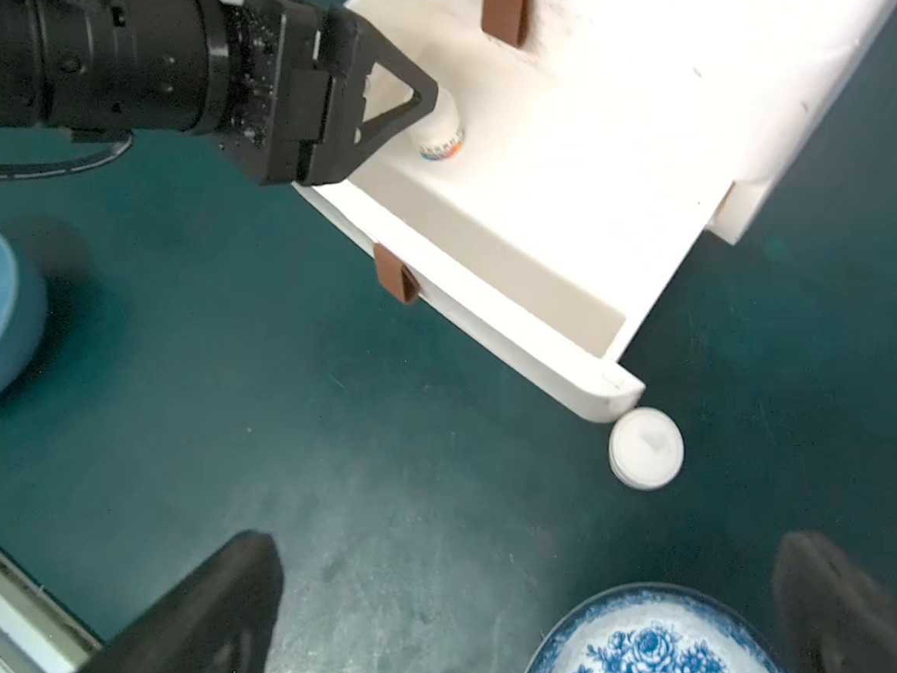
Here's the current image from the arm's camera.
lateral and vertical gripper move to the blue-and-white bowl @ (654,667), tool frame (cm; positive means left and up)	[-6.2, -16.0]
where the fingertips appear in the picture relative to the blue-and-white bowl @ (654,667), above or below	above
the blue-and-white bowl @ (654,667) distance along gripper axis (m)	0.071
